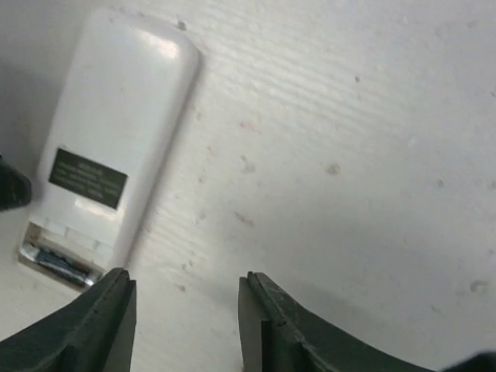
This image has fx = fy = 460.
What's the grasp width for the small black sticker @ (79,174), in centimeters?
Answer:
About 1.7cm.
Depth estimate for the small black sticker @ (79,174), please. (in centimeters)
Answer:
Approximately 20.9cm.
